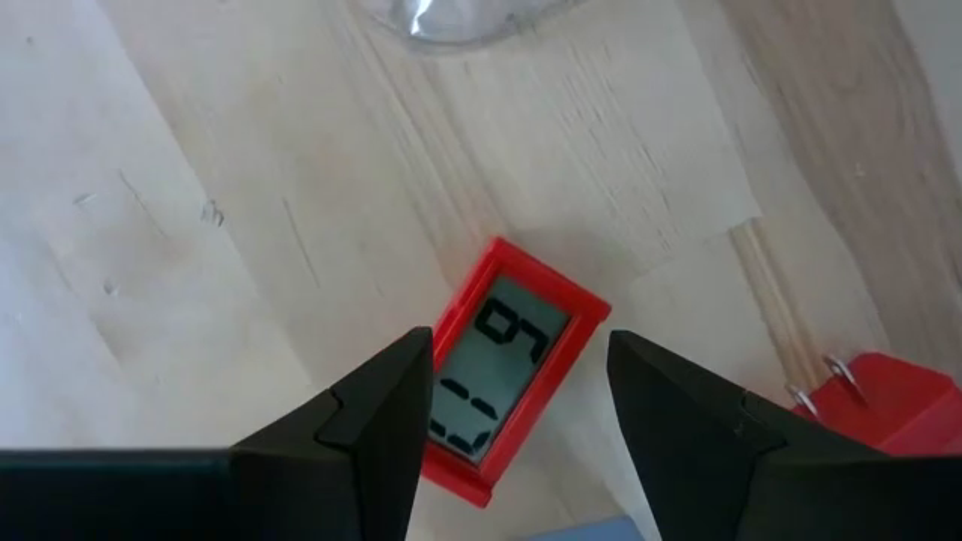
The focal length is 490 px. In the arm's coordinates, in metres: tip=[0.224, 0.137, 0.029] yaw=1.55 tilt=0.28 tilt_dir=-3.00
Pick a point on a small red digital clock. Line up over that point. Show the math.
Small red digital clock: at (519, 320)
Where the gripper would land: (525, 339)
Offset right in the picture ~ -0.002 m
Offset up in the picture ~ 0.006 m
Picture right, in the arm's axes = (cos(yaw), sin(yaw)) = (cos(1.55), sin(1.55)) = (0.021, 1.000)
Picture up, in the arm's axes = (-sin(yaw), cos(yaw)) = (-1.000, 0.021)
Move = offset right * picture right + offset up * picture up = -0.002 * (0.021, 1.000) + 0.006 * (-1.000, 0.021) = (-0.006, -0.002) m
New position = tip + move = (0.224, 0.137) + (-0.006, -0.002) = (0.218, 0.135) m
Distance to move = sqrt((-0.006)**2 + (-0.002)**2) = 0.006 m
Lined up to begin with (within 0.02 m)? 0.006 < 0.02, so yes
